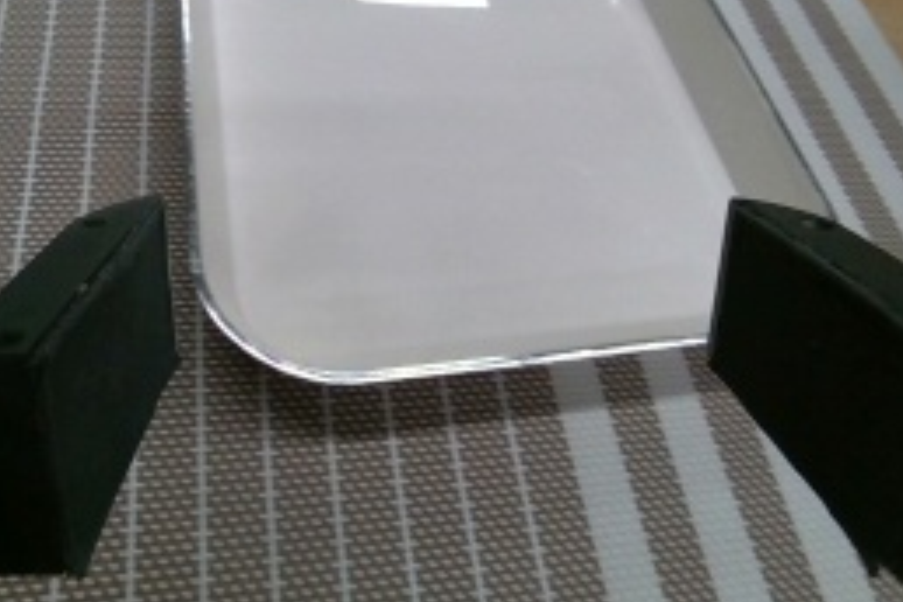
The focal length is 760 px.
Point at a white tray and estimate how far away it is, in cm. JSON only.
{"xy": [484, 120], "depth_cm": 20.6}
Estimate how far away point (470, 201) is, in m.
0.19
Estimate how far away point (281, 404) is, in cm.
15.6
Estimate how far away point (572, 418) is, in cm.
16.3
